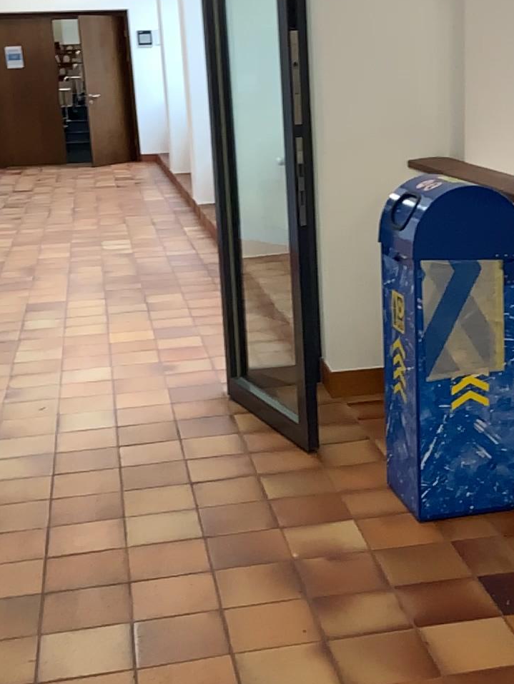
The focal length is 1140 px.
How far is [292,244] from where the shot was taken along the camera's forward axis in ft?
14.1

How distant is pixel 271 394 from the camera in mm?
4939

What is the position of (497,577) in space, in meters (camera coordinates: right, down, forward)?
(0.70, 0.69, 3.27)

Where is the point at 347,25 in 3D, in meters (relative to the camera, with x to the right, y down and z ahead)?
(0.37, -1.32, 4.75)

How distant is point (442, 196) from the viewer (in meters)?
3.53

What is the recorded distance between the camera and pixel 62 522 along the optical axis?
388cm

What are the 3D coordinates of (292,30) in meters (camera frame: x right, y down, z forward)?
(0.13, -1.09, 4.02)

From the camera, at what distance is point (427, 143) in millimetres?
4957

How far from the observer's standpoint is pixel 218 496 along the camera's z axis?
4.02 m

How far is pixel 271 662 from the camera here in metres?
2.90

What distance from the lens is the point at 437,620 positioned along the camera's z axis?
3.05m

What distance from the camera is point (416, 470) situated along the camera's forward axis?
143 inches
